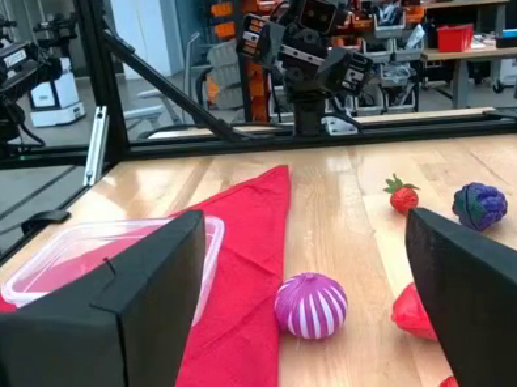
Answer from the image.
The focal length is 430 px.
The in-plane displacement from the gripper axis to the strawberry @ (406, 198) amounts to 15.3 cm to the right and 16.2 cm down.
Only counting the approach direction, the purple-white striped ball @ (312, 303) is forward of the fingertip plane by 15.7 cm.
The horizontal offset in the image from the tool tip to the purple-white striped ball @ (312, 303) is 2.5 cm to the right.
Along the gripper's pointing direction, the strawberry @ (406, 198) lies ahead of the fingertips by 34.3 cm.
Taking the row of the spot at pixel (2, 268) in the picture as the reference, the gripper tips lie above it.
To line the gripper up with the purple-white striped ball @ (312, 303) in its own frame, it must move 15.7 cm down.
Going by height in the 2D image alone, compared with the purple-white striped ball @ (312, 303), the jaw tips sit higher.
